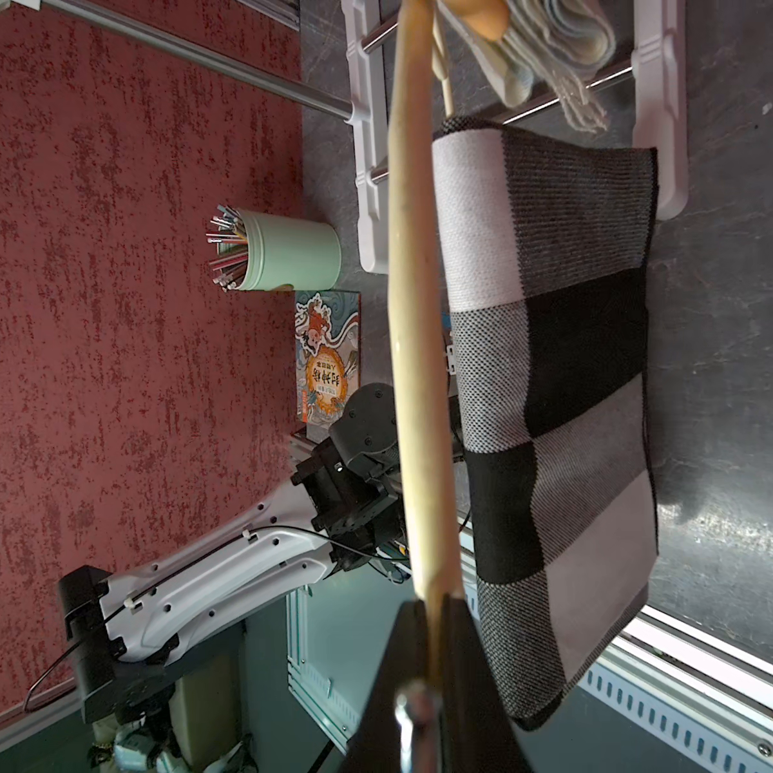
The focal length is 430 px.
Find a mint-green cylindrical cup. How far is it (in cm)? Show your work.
Pixel: (291, 248)
Opposite edges: (248, 249), (340, 249)
Apparent size = 340 - 248 = 92 px
Actual size ≈ 14.6 cm
Depth = focal length * actual size / apparent size = 430 * 14.6 / 92 = 68.2 cm
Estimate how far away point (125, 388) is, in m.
0.665
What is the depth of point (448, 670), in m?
0.078
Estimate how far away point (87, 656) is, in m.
0.334
